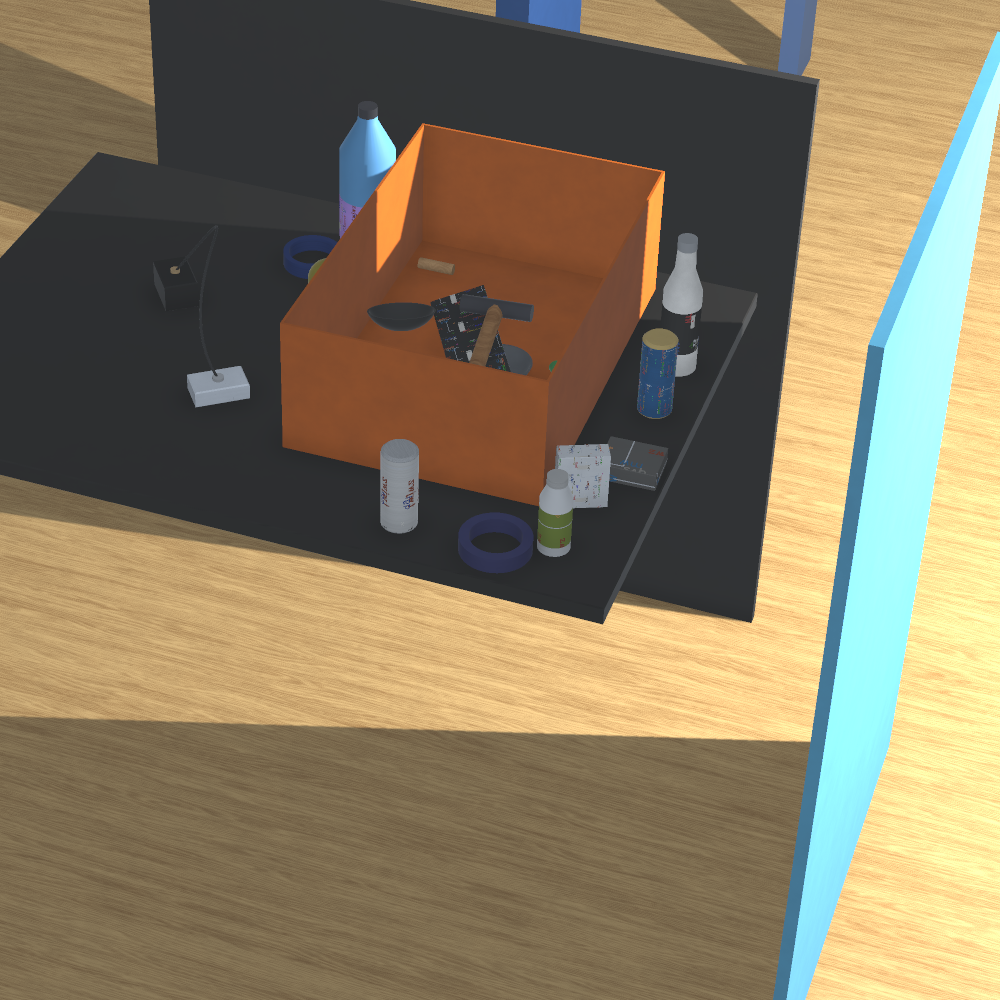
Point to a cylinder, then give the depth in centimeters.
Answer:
(436, 266), 420.8 centimeters

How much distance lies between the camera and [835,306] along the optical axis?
19.038 ft

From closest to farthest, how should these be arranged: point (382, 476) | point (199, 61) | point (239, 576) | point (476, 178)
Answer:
point (382, 476)
point (476, 178)
point (199, 61)
point (239, 576)

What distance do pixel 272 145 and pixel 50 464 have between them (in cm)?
107.5

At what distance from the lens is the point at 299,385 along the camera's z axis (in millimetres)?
3767

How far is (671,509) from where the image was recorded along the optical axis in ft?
15.926

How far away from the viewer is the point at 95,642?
484.8cm

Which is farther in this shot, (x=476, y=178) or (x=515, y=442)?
(x=476, y=178)

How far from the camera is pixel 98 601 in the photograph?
493.9 centimetres

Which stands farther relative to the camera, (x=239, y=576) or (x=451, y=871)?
(x=239, y=576)

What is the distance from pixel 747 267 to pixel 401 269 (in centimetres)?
64.4

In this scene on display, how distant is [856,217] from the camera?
6097mm

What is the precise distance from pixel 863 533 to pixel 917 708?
141.7cm

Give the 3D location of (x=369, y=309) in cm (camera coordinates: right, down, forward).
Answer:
(-20.0, -29.2, 401.2)

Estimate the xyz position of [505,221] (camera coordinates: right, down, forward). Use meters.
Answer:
(0.009, -0.448, 4.217)

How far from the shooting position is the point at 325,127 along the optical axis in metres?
4.606

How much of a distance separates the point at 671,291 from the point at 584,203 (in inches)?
11.42

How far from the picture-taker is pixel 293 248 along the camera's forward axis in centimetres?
424.1
